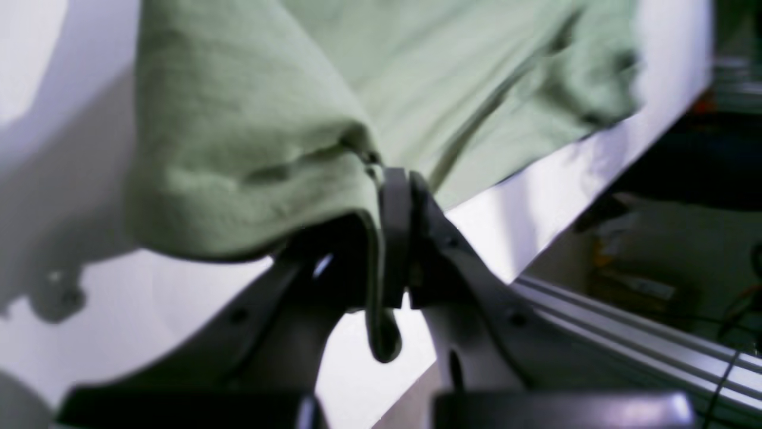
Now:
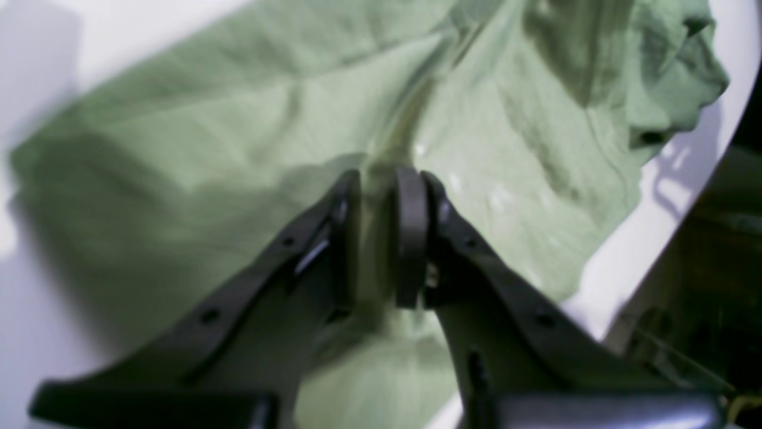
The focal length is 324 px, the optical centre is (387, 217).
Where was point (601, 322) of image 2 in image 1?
[549, 235]
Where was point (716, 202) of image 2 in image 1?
[622, 268]
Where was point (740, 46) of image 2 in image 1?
[646, 102]
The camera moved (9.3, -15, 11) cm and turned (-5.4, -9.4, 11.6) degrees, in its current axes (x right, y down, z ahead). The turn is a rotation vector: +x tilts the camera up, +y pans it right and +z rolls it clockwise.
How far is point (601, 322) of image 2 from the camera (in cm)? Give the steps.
In image 1: (549, 235)
Lens distortion: small
With the camera's turn undone = (549, 235) rotated by (5.4, 9.4, -11.6) degrees = (620, 163)
Parallax in y = 163 - 322 = -159 px
Pixels from centre = 163 - 217 = -54 px
Depth = (focal length * move down - pixels from centre * move ahead) / parallax = (324 * (-15) - (-54) * 11) / (-159) = (-4860 - (-594)) / (-159) = -4266 / (-159) = 26.8 cm
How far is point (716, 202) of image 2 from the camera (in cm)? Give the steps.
In image 1: (622, 268)
Lens distortion: small
With the camera's turn undone = (622, 268) rotated by (5.4, 9.4, -11.6) degrees = (717, 181)
Parallax in y = 181 - 202 = -21 px
Pixels from centre = 181 - 217 = -36 px
Depth = (focal length * move down - pixels from centre * move ahead) / parallax = (324 * (-15) - (-36) * 11) / (-21) = (-4860 - (-396)) / (-21) = -4464 / (-21) = 212.6 cm
